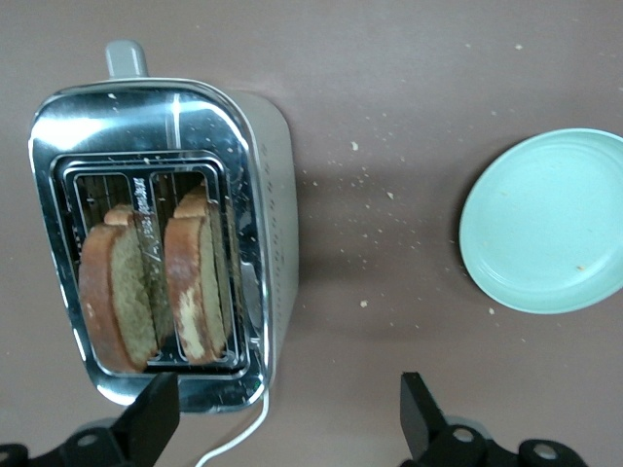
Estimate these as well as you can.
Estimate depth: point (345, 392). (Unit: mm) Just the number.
498
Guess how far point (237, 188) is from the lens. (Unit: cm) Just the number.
23.8
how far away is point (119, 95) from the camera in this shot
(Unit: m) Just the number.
0.224
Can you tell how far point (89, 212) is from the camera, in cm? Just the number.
25.4
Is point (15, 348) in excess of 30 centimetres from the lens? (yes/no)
Yes.
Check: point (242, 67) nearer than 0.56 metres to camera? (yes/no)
Yes.
